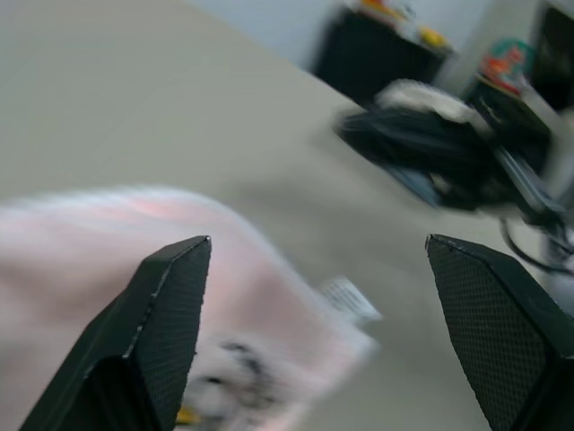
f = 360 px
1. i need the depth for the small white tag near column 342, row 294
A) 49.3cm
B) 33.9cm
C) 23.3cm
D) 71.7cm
C
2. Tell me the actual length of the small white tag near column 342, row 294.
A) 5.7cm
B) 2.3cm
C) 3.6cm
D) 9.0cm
C
